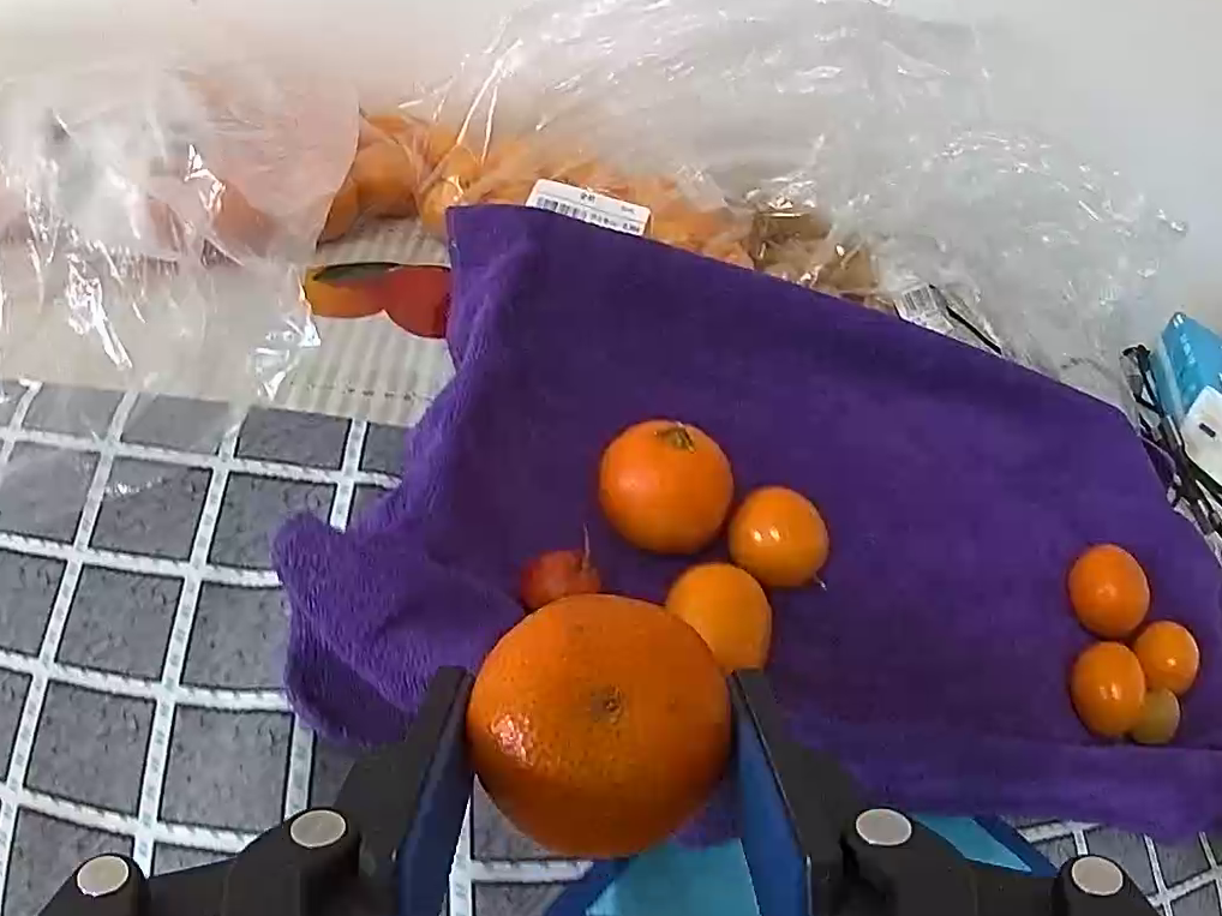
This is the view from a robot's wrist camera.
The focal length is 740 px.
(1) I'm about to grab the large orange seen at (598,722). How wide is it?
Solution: approximately 3.9 centimeters
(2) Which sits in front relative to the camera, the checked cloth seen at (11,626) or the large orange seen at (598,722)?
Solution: the large orange
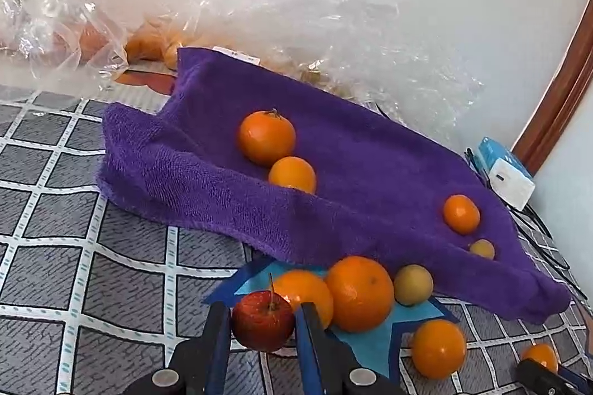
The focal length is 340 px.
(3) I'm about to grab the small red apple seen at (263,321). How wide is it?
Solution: approximately 2.3 centimeters
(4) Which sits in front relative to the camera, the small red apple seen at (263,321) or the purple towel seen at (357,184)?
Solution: the small red apple
